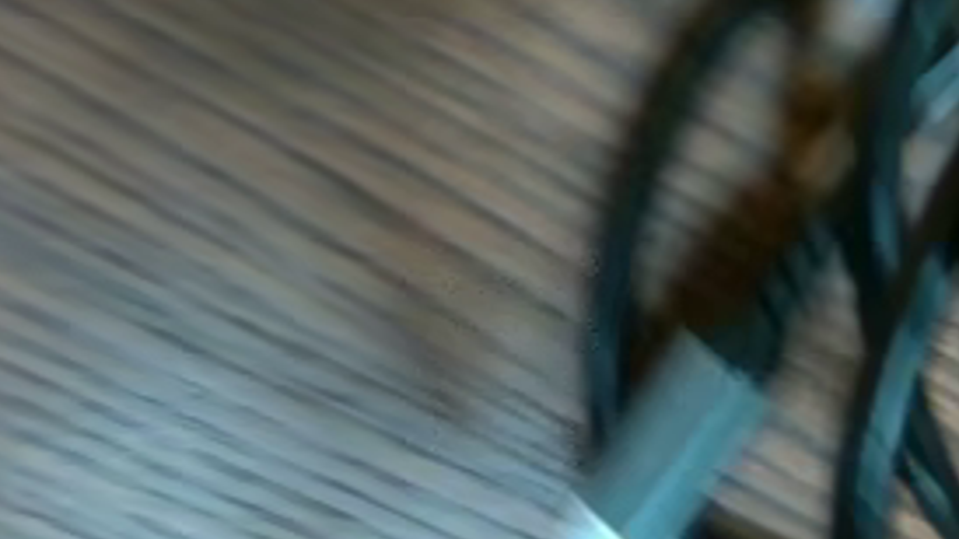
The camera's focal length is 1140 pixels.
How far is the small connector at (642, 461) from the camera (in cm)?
10.8
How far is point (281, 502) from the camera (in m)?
0.124
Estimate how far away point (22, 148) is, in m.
0.105
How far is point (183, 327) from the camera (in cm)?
11.4
